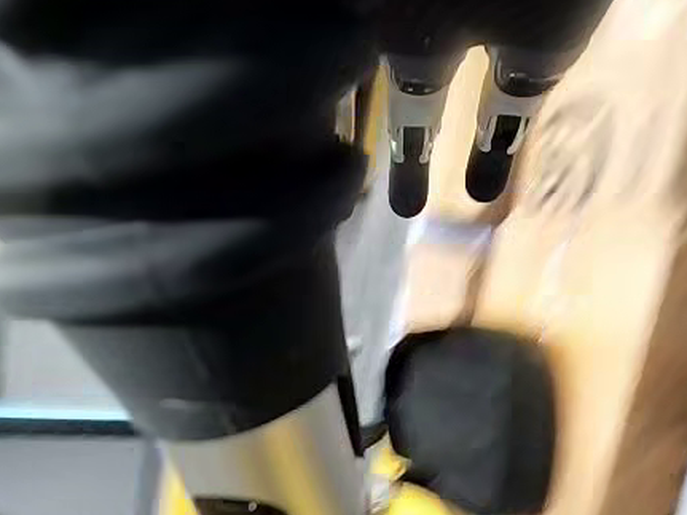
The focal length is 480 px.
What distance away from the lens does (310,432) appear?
0.262 feet

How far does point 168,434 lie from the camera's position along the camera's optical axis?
0.244ft

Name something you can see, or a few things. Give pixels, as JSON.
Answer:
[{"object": "housing", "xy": [474, 420]}]

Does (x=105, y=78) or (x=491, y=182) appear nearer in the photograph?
(x=105, y=78)

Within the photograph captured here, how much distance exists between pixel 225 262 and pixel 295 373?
0.02m

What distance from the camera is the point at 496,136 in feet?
0.49

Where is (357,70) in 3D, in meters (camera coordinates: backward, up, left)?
(-0.062, 0.023, -0.002)

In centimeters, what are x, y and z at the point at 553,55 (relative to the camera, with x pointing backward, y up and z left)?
(-8.6, 3.6, -3.8)

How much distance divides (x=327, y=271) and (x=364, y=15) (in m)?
0.03

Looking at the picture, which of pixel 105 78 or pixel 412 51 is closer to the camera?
pixel 105 78

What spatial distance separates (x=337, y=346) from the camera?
0.08m

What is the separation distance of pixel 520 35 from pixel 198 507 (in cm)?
9.8

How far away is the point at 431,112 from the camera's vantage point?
0.14 m

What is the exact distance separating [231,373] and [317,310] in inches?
0.58

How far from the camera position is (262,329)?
2.55 inches

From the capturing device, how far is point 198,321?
0.06m

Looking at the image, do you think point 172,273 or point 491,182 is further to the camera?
point 491,182

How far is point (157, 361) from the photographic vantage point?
64 millimetres
